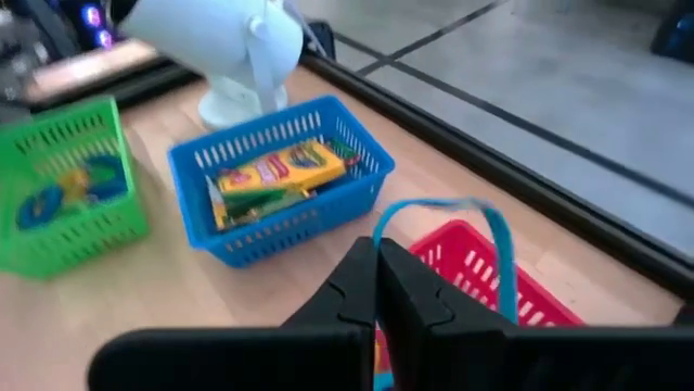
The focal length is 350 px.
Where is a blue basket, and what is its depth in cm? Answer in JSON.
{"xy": [319, 120], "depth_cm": 33.2}
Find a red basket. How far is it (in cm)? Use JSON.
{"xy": [457, 251], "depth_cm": 23.0}
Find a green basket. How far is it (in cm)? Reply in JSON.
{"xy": [73, 134], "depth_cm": 34.1}
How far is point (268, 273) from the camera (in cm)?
27.1
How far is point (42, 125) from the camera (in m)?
0.324
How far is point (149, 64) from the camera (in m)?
0.468
